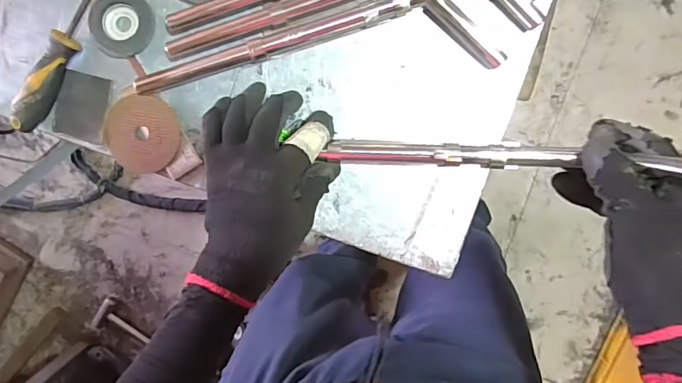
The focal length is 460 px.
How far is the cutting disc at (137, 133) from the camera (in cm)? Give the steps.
Edges: (135, 93), (135, 174)
True size ≈ 8.5 cm
Size in the image = 174 - 93 = 81 px
Depth = focal length * true size / size in the image = 460 * 8.5 / 81 = 48.3 cm
